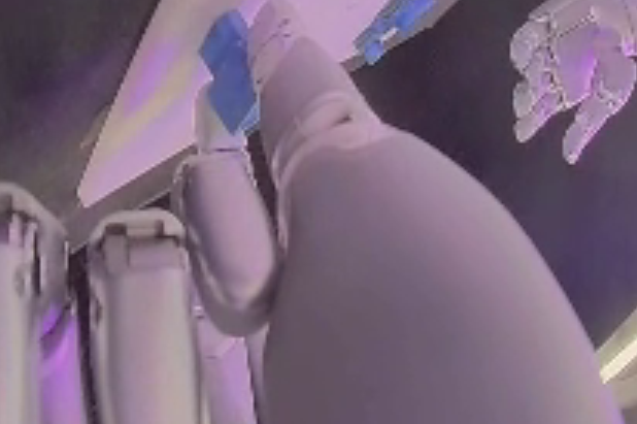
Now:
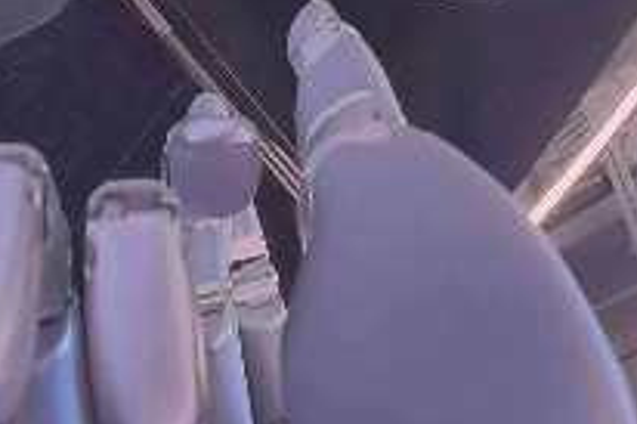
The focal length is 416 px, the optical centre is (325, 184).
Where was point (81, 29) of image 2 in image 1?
hidden
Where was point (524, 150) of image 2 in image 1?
[620, 300]
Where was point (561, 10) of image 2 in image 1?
out of view
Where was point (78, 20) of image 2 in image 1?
hidden
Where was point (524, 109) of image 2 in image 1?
[632, 255]
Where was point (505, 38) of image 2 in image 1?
[622, 184]
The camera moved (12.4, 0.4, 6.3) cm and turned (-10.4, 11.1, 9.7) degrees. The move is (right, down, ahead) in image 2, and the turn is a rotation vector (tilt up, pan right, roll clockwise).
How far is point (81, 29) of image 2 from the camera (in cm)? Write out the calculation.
Match in image 1: hidden, so can't triangulate
Depth ≈ 73.2 cm
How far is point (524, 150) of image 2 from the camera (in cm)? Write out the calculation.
Match in image 1: (620, 300)
Lens distortion: too large to triangulate
Depth ≈ 131.9 cm
